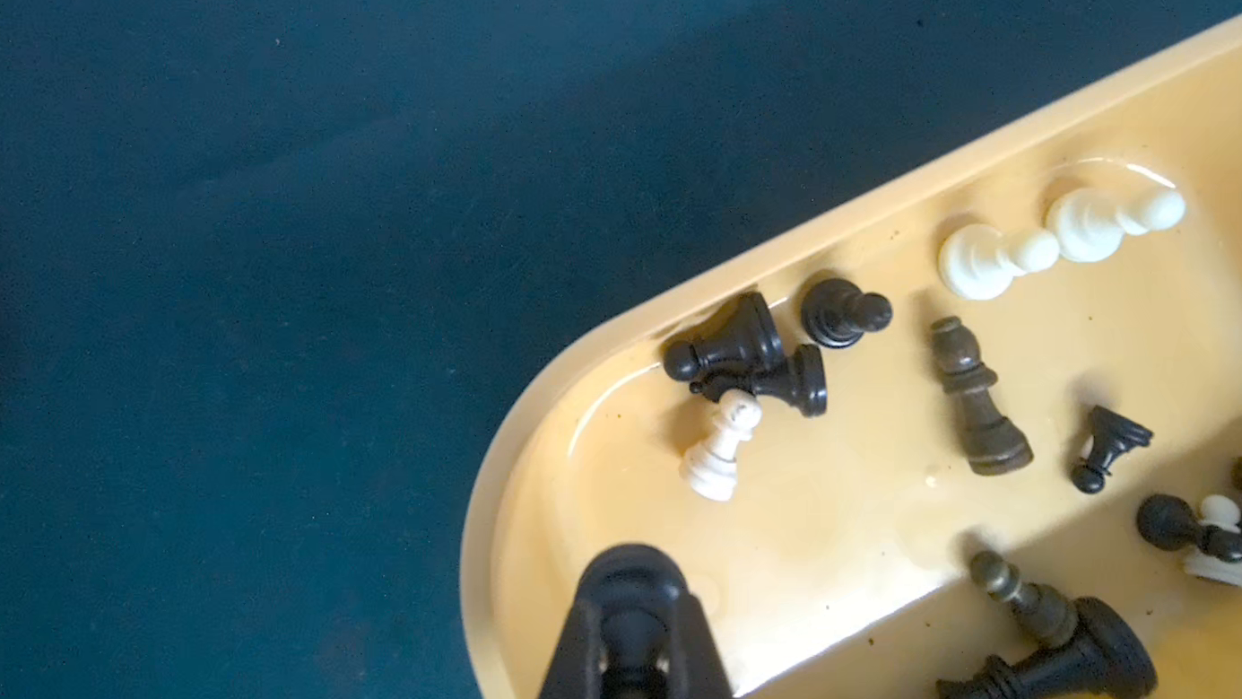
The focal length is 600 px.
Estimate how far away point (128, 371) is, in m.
0.17
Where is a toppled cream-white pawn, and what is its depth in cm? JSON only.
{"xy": [1093, 221], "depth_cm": 17.5}
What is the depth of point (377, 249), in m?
0.17
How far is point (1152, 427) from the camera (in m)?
0.18
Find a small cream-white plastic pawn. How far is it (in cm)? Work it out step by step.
Position in the image: (710, 460)
Opposite edges: (701, 495), (740, 390)
Apparent size = √((740 − 701)² + (495 − 390)²) = 112 px
Physical size ≈ 2.9 cm
Distance from the camera = focal length × physical size / apparent size = 600 × 2.9 / 112 = 15.5 cm
